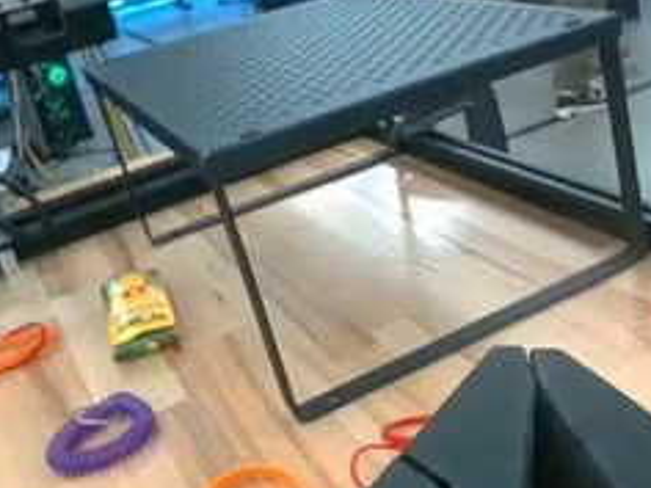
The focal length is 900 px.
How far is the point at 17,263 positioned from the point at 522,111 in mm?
2993

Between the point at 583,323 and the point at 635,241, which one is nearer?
the point at 583,323

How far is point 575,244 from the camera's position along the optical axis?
1.697 ft

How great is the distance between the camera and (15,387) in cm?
53.6

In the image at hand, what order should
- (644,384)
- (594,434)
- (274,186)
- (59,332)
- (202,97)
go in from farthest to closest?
(274,186), (59,332), (202,97), (644,384), (594,434)

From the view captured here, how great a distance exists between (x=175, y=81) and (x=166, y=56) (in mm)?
82

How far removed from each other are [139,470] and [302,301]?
15.1 cm

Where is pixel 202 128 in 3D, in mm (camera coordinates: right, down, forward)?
(-53, -52, 414)

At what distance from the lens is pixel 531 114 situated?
343.1 centimetres

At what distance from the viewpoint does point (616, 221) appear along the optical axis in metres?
0.506

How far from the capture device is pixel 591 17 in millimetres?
426

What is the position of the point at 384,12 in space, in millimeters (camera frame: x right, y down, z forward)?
(39, -147, 564)

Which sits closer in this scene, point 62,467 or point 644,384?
point 644,384

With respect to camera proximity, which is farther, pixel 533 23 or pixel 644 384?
pixel 533 23

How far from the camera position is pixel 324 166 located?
2.509 feet

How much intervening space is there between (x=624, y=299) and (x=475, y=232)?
139mm

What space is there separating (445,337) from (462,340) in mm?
10

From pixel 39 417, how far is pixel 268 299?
14.2cm

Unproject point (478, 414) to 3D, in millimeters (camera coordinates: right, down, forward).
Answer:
(14, 16, 82)

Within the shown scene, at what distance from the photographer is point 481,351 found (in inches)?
17.26

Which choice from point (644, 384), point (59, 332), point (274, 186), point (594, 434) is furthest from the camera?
point (274, 186)

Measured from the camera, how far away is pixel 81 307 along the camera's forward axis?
616 mm

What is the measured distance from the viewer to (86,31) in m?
0.619
